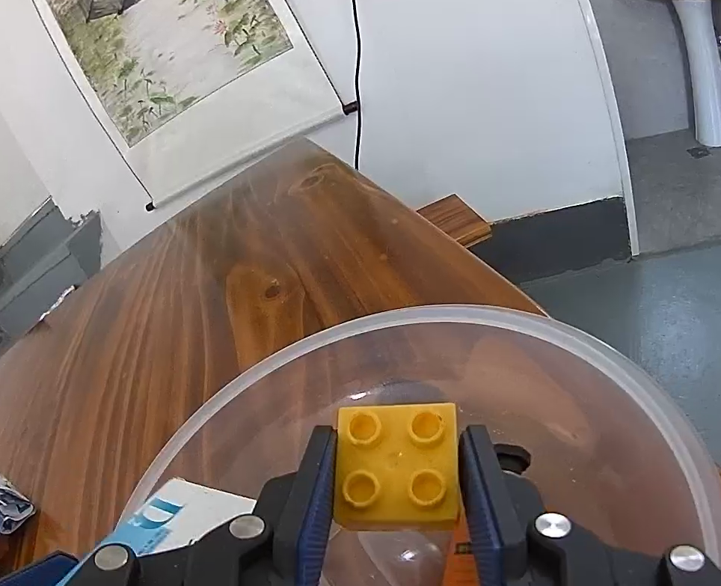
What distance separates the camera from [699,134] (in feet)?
4.880

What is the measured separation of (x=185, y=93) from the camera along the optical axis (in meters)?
1.156

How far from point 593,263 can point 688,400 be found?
0.548 metres

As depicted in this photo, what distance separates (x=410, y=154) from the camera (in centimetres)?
116.9

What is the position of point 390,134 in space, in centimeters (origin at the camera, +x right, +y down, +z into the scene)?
(7.1, -41.2, 114.5)

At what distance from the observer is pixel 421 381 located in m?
0.189

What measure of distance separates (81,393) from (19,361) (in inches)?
15.43

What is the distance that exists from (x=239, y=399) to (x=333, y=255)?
0.164 meters

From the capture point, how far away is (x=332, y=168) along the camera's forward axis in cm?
52.8

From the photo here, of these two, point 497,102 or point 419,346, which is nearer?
point 419,346

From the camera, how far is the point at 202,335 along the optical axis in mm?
344

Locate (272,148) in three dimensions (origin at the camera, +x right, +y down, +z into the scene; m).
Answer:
(-0.248, -0.402, 1.225)

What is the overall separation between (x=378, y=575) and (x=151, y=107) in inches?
54.68

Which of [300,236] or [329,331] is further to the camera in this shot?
[300,236]

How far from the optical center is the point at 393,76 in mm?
1043

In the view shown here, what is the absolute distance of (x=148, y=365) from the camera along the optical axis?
350mm

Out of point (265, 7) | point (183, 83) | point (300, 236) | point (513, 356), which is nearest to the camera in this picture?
point (513, 356)

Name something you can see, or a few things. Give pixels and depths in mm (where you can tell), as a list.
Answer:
- clear plastic bowl (698, 470)
- yellow brick (396, 466): 103 mm
